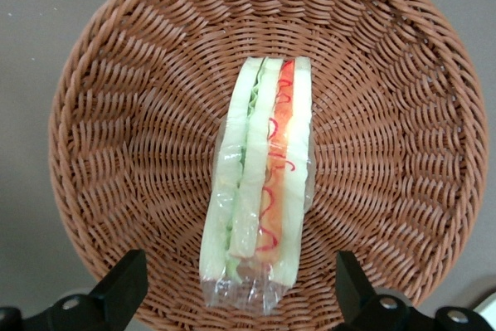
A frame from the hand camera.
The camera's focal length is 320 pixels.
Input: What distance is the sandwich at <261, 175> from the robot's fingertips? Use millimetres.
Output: About 42 millimetres from the sandwich at <261, 175>.
